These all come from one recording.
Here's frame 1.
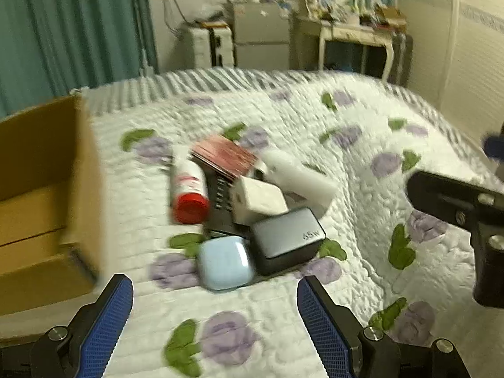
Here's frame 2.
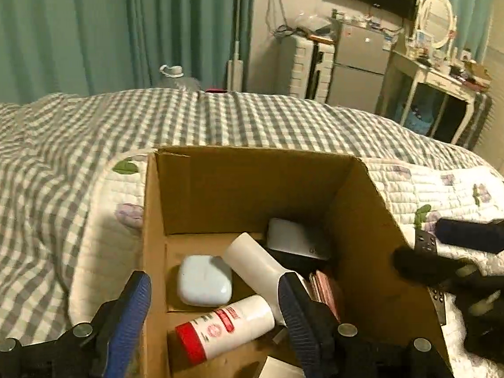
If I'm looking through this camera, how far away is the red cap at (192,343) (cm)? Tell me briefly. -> Somewhere near 18.2 centimeters.
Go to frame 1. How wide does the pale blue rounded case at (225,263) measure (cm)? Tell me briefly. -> Close to 4.8 centimeters.
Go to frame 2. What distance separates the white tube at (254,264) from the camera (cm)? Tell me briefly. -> Its depth is about 22.4 centimeters.
